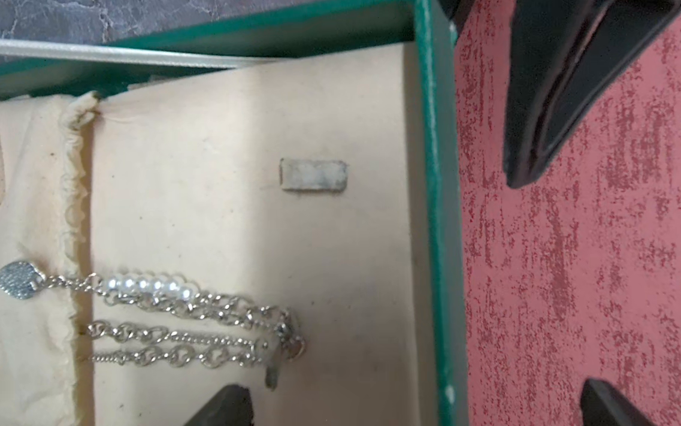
Find the distance between the spot at pixel 224,344 and the camera. Report lengths in metres. Reply in plain English.
Estimated at 0.131 metres.
distance camera the spot at pixel 576,232
Report lengths in metres. Reply in plain English.
It's roughly 0.376 metres from the lens.
Of the spot at pixel 621,114 and the spot at pixel 108,53, which is a longer way from the camera? Reply in plain English.
The spot at pixel 621,114 is the more distant one.
Need depth of the spot at pixel 365,109 from the camera. Report lengths in metres. Reply in plain English.
Approximately 0.105 metres.
Tell me the distance from the viewpoint to the spot at pixel 271,147. Report lengths in metres. Reply in plain English.
Around 0.120 metres.
Camera distance of the spot at pixel 368,315? Report lengths in metres. Reply in plain English.
I'd estimate 0.111 metres.
